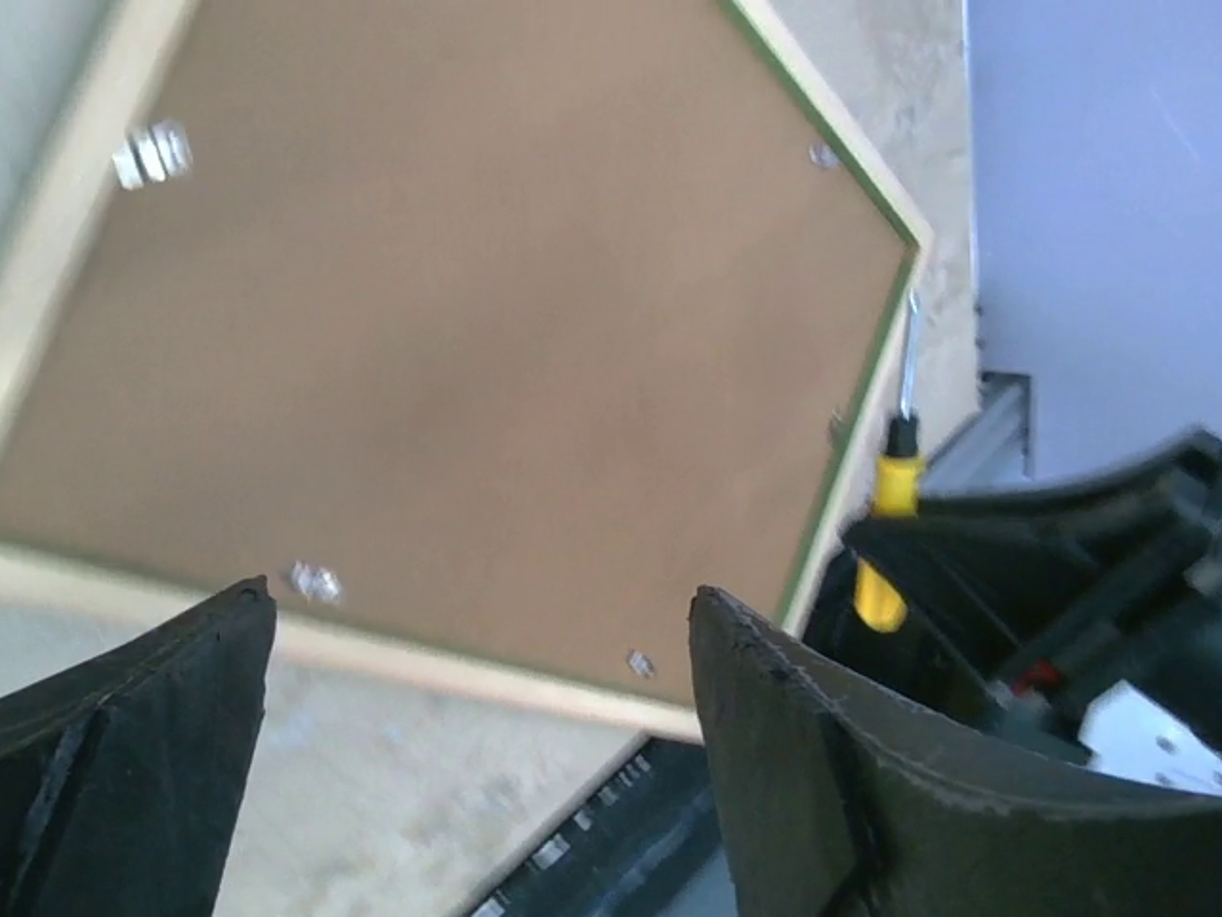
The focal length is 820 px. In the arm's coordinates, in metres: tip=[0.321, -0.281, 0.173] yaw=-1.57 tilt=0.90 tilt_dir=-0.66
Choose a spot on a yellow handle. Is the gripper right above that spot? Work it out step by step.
Yellow handle: pixel (881, 610)
Where the gripper would land: (216, 476)
Gap right in the image ~ 0.245 m
Gap up in the image ~ -0.071 m
Image right, in the arm's axes = (cos(yaw), sin(yaw)) = (cos(-1.57), sin(-1.57)) = (0.001, -1.000)
Image up, in the arm's axes = (-sin(yaw), cos(yaw)) = (1.000, 0.001)
Move = gap right * image right + gap up * image up = 0.245 * (0.001, -1.000) + (-0.071) * (1.000, 0.001) = (-0.071, -0.245) m
New position = tip + move = (0.321, -0.281) + (-0.071, -0.245) = (0.250, -0.526) m
Length of the move = sqrt((-0.071)**2 + (-0.245)**2) = 0.255 m
Lined up (within 0.02 m)? 0.255 >= 0.02, so no
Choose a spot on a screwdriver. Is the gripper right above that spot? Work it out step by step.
Screwdriver: pixel (898, 467)
Where the gripper would land: (216, 476)
Gap right in the image ~ 0.232 m
Gap up in the image ~ -0.006 m
Image right, in the arm's axes = (cos(yaw), sin(yaw)) = (cos(-1.57), sin(-1.57)) = (0.001, -1.000)
Image up, in the arm's axes = (-sin(yaw), cos(yaw)) = (1.000, 0.001)
Move = gap right * image right + gap up * image up = 0.232 * (0.001, -1.000) + (-0.006) * (1.000, 0.001) = (-0.006, -0.232) m
New position = tip + move = (0.321, -0.281) + (-0.006, -0.232) = (0.315, -0.513) m
Length of the move = sqrt((-0.006)**2 + (-0.232)**2) = 0.232 m
Lined up (within 0.02 m)? 0.232 >= 0.02, so no
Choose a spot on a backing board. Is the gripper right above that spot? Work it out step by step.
Backing board: pixel (449, 354)
Where the gripper would land: (216, 476)
Gap right in the image ~ 0.087 m
Gap up in the image ~ 0.037 m
Image right, in the arm's axes = (cos(yaw), sin(yaw)) = (cos(-1.57), sin(-1.57)) = (0.001, -1.000)
Image up, in the arm's axes = (-sin(yaw), cos(yaw)) = (1.000, 0.001)
Move = gap right * image right + gap up * image up = 0.087 * (0.001, -1.000) + 0.037 * (1.000, 0.001) = (0.037, -0.087) m
New position = tip + move = (0.321, -0.281) + (0.037, -0.087) = (0.358, -0.368) m
Length of the move = sqrt(0.037**2 + (-0.087)**2) = 0.095 m
Lined up (within 0.02 m)? 0.095 >= 0.02, so no
